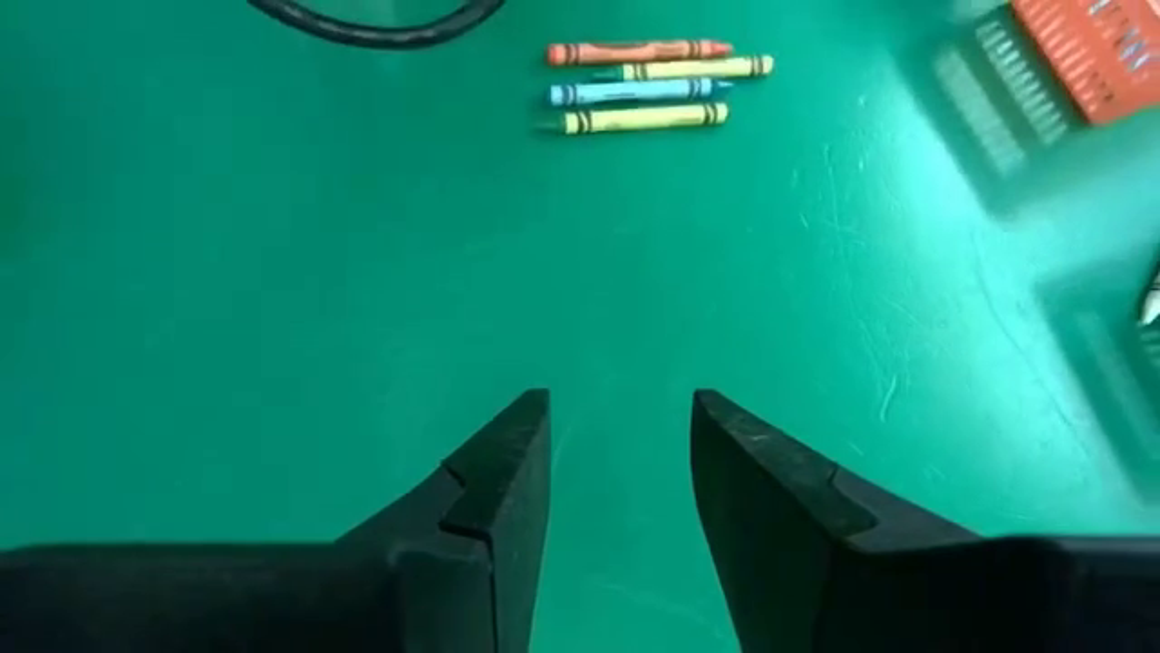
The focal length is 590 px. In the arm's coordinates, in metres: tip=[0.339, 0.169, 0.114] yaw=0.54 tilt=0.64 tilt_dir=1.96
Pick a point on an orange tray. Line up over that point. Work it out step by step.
Orange tray: pixel (1097, 35)
Spot straight below the gripper: (570, 457)
Error right in the image ≈ 0.273 m
Error up in the image ≈ 0.214 m
Image right, in the arm's axes = (cos(yaw), sin(yaw)) = (cos(0.54), sin(0.54)) = (0.858, 0.514)
Image up, in the arm's axes = (-sin(yaw), cos(yaw)) = (-0.514, 0.858)
Move = error right * image right + error up * image up = 0.273 * (0.858, 0.514) + 0.214 * (-0.514, 0.858) = (0.124, 0.324) m
Goal = tip + move = (0.339, 0.169) + (0.124, 0.324) = (0.463, 0.493) m
Length of the move = sqrt(0.124^2 + 0.324^2) = 0.347 m
Lined up before the move (within 0.02 m)? 0.347 >= 0.02, so no
